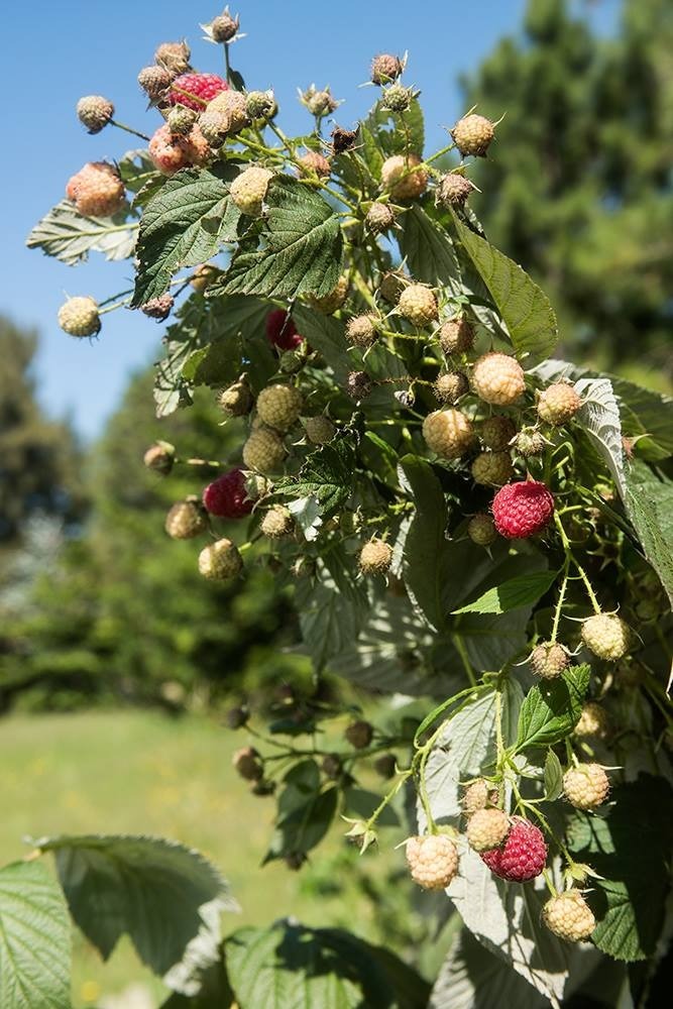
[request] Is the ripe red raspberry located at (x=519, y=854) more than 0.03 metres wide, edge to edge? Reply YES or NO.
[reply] NO.
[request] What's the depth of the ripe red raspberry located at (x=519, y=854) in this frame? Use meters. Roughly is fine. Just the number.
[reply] 0.43
